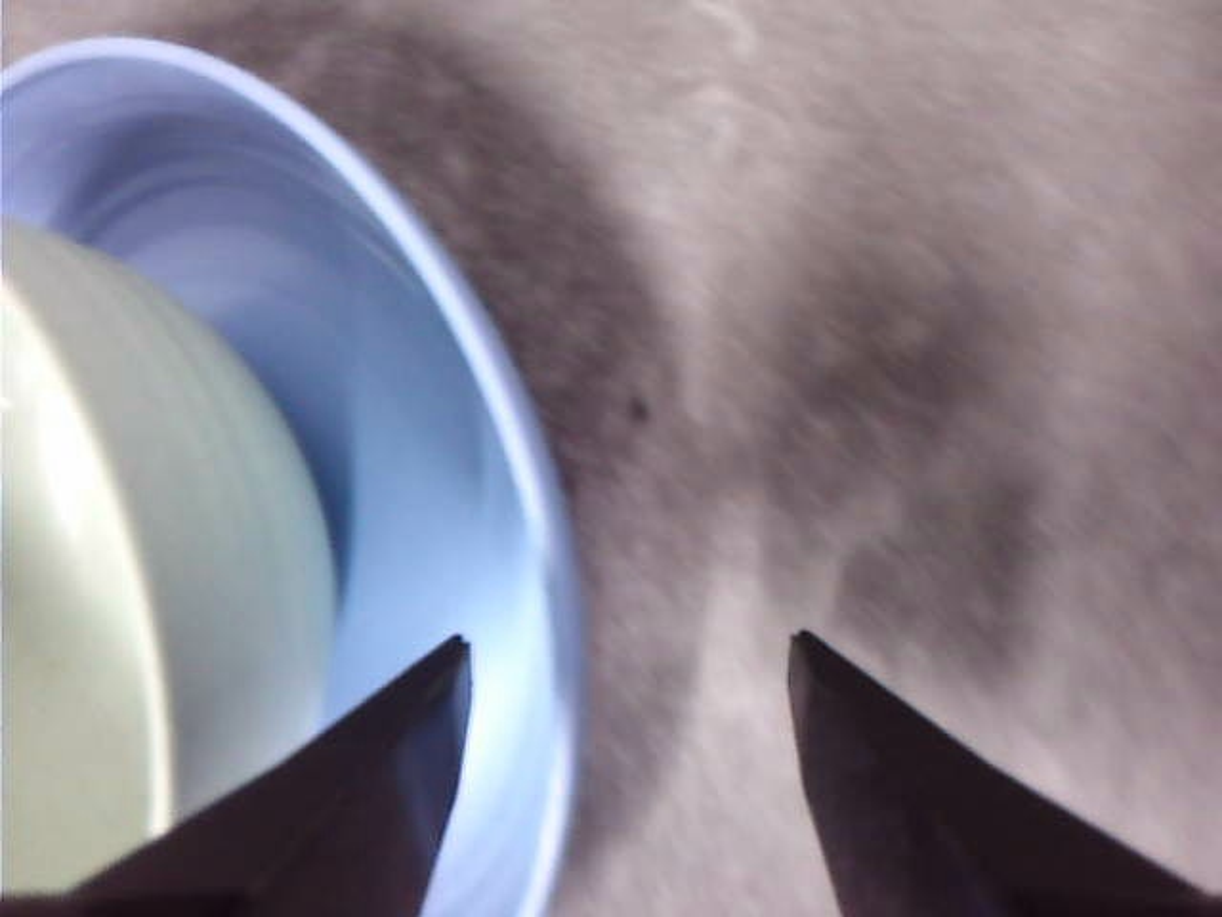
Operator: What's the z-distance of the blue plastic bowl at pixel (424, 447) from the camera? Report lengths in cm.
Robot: I'd estimate 15.6 centimetres.
